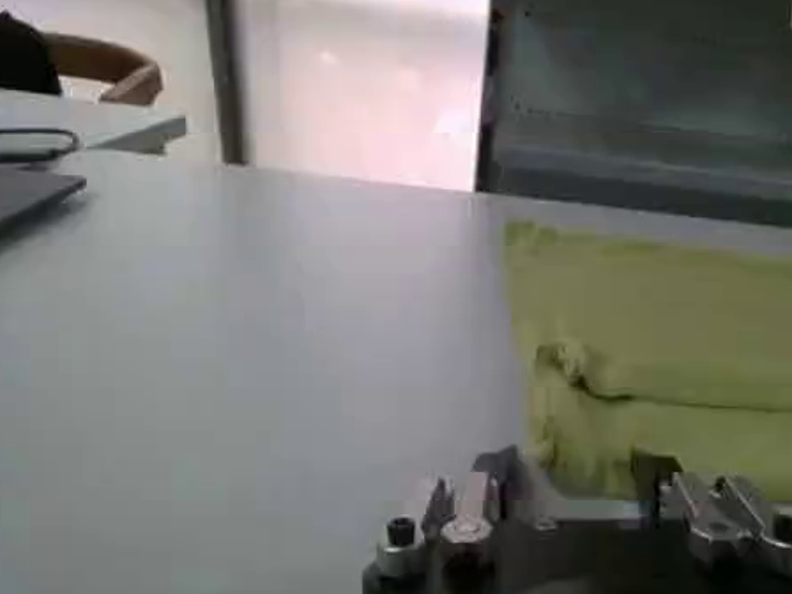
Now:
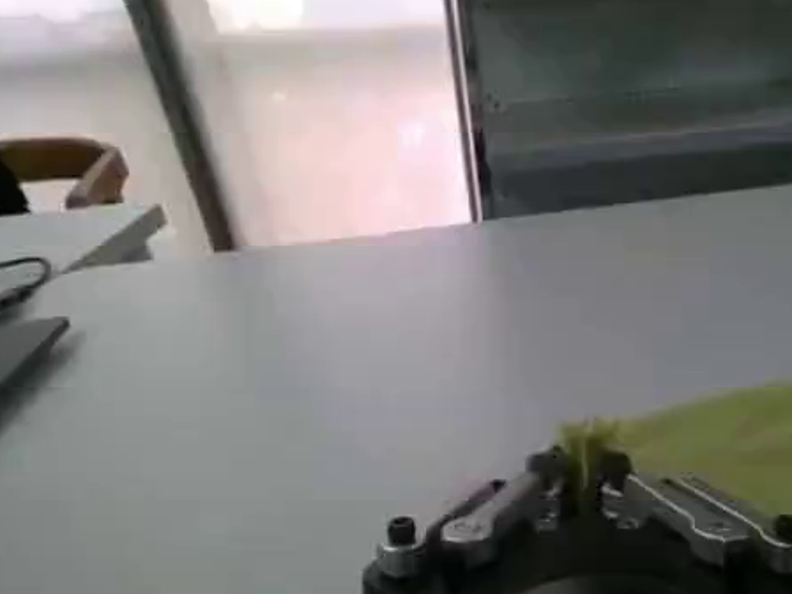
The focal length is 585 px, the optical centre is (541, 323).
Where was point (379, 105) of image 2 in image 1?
[411, 82]
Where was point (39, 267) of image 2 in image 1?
[68, 139]
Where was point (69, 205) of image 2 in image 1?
[101, 100]
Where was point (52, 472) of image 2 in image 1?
[48, 280]
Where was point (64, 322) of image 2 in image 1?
[82, 181]
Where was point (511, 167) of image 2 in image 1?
[516, 162]
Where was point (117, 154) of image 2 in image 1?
[156, 70]
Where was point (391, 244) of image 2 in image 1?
[372, 190]
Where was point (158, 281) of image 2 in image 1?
[168, 176]
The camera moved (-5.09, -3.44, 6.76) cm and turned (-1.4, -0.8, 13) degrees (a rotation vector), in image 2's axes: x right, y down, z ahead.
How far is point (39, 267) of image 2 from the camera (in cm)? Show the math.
Same point in image 1: (68, 139)
Lens distortion: small
Corrected for the turn = (68, 139) rotated by (1.4, 0.8, -13) degrees = (48, 236)
Disparity in y = 236 − 267 = -31 px
Pixels from centre = 236 − 323 = -87 px
Depth = (focal length × move down − pixels from centre × move ahead) ÷ disparity = (585 × (-3.44) − (-87) × 6.76) ÷ (-31) = (-2012.4 − (-588.12)) ÷ (-31) = -1424.28 ÷ (-31) = 45.9 cm
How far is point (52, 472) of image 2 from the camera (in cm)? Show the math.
Same point in image 1: (48, 280)
Lens distortion: small
Corrected for the turn = (48, 280) rotated by (1.4, 0.8, -13) degrees = (63, 376)
Disparity in y = 376 − 472 = -96 px
Pixels from centre = 376 − 323 = 53 px
Depth = (focal length × move down − pixels from centre × move ahead) ÷ disparity = (585 × (-3.44) − 53 × 6.76) ÷ (-96) = (-2012.4 − 358.28) ÷ (-96) = -2370.68 ÷ (-96) = 24.7 cm
